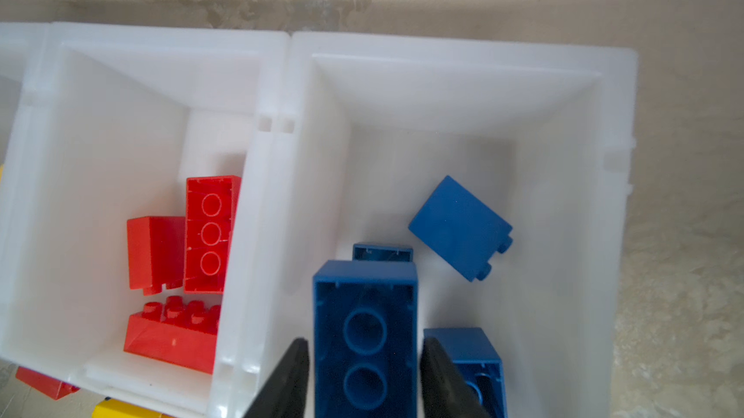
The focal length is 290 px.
1. Which way should you move, and how far in each direction, so you point directly at the blue oblong brick @ (366, 350) (meters)? Round it.
left by 0.00; up by 0.01
2. the depth at the blue oblong brick @ (366, 350) (meters)? Round it. Digits only.
0.09
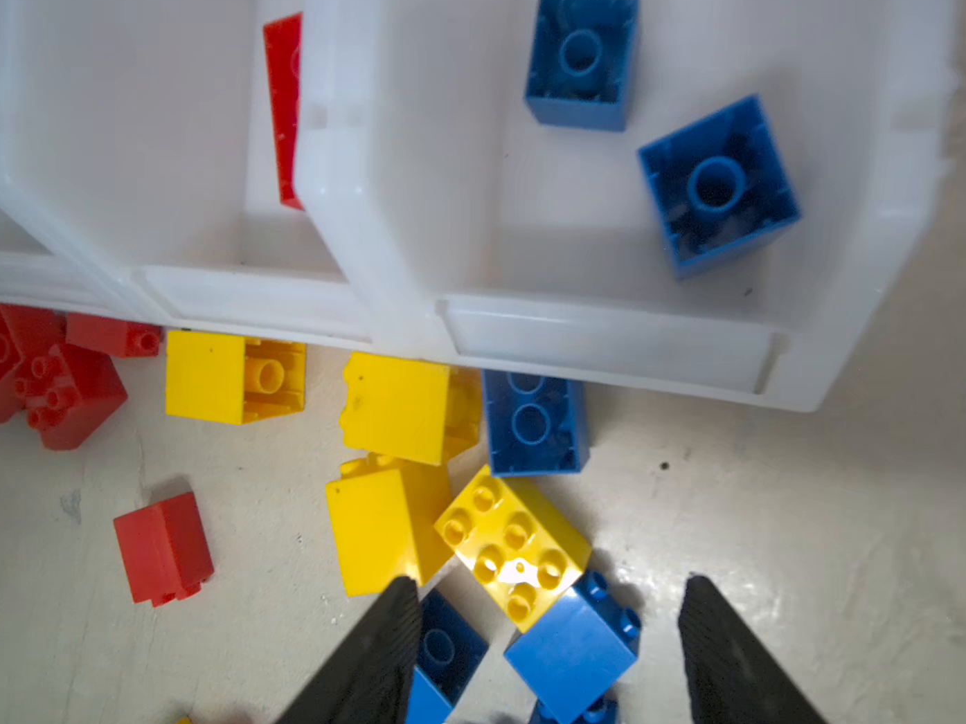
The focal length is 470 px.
3. Which way should you move, and how far in each direction, so you point directly at the blue brick (meters)? Round it.
right by 0.01; down by 0.07
4. the depth at the blue brick (meters)? Round it. Digits only.
0.16
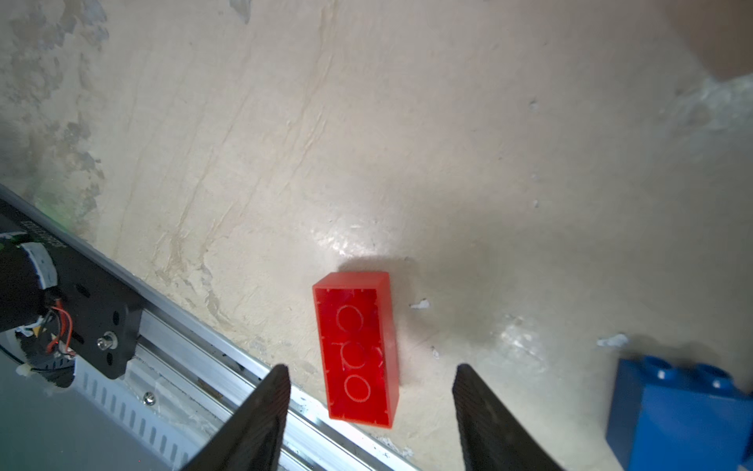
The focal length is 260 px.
5. the depth at the rail @ (194, 345) (meters)? Round it. Digits only.
0.18
